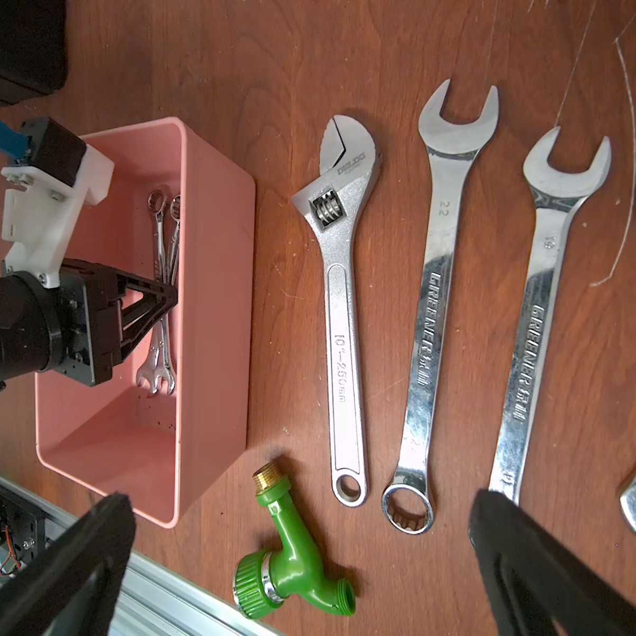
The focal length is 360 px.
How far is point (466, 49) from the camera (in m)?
0.203
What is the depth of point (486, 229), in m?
0.204
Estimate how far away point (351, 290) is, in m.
0.235
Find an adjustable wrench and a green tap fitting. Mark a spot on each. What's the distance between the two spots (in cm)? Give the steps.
Adjustable wrench: at (330, 202), depth: about 23.4 cm
Green tap fitting: at (274, 575), depth: about 25.5 cm
Gap across the image: about 24.6 cm
Depth gap = 25.5 - 23.4 = 2.1 cm
Straight-line distance = sqrt(gap across the image^2 + depth gap^2) = sqrt(24.6^2 + 2.1^2) = 24.7 cm
